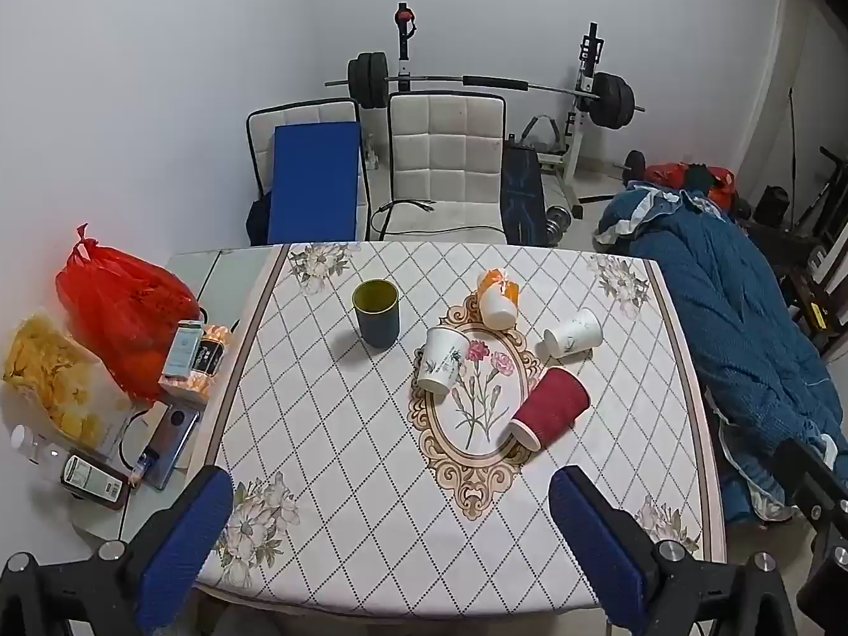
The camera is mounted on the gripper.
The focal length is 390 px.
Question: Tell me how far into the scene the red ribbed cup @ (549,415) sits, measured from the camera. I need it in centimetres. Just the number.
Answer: 50.9

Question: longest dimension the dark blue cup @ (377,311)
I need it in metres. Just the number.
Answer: 0.116

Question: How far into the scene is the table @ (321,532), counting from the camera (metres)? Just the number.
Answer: 0.504

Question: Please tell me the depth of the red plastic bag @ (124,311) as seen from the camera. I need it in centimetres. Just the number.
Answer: 56.3

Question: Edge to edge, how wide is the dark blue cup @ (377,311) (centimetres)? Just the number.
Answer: 6.7

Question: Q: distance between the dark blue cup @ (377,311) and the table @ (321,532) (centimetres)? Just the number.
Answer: 35.6

